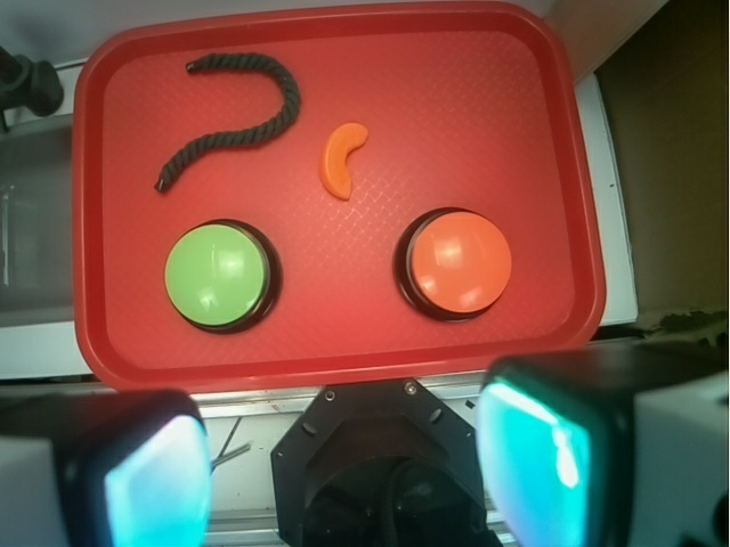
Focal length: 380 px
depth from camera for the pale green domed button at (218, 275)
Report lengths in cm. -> 24.6 centimeters
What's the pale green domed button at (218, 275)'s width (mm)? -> 76 millimeters
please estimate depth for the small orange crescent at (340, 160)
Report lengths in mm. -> 280 millimeters
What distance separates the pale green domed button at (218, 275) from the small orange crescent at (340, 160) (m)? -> 0.122 meters
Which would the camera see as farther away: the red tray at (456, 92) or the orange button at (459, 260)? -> the red tray
